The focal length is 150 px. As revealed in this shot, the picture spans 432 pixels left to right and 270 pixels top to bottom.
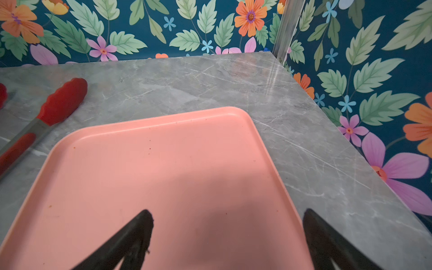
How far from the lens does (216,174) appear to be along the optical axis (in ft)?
0.630

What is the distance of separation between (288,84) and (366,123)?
0.512 feet

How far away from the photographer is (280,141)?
0.774 feet

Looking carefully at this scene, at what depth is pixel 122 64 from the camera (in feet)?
1.128

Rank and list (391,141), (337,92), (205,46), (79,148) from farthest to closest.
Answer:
(205,46) → (337,92) → (391,141) → (79,148)

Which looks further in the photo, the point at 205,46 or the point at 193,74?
the point at 205,46

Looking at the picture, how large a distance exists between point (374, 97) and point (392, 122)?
0.152 ft

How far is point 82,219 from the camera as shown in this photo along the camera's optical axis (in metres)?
0.155

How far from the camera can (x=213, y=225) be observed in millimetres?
157

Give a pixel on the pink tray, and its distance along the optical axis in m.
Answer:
(164, 164), 0.197 m

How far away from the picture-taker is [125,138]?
218 mm

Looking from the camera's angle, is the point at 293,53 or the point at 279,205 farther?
the point at 293,53

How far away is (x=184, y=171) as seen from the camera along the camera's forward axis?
0.633 ft

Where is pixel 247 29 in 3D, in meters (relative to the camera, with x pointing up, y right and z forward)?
(0.253, 0.056, 0.403)

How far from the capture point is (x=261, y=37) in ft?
1.398

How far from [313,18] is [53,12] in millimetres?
550

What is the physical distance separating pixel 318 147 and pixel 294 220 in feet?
0.398

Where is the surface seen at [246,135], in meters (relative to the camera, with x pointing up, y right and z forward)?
(-0.007, 0.032, 0.234)
